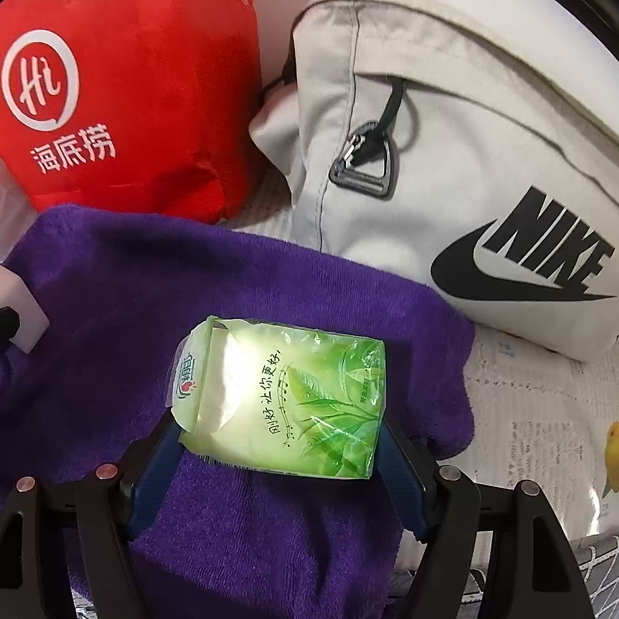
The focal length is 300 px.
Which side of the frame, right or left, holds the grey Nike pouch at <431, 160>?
right
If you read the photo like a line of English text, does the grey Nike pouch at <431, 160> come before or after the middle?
after
